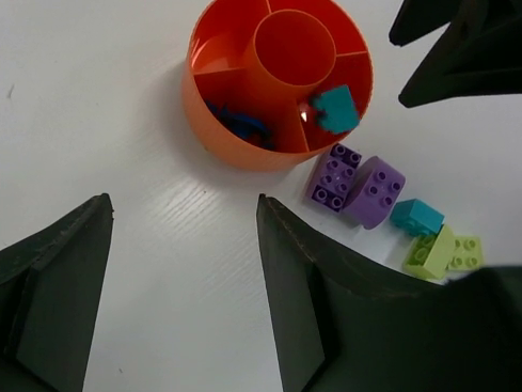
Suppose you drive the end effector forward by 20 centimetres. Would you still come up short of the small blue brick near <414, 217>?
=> no
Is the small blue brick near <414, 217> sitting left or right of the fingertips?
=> right
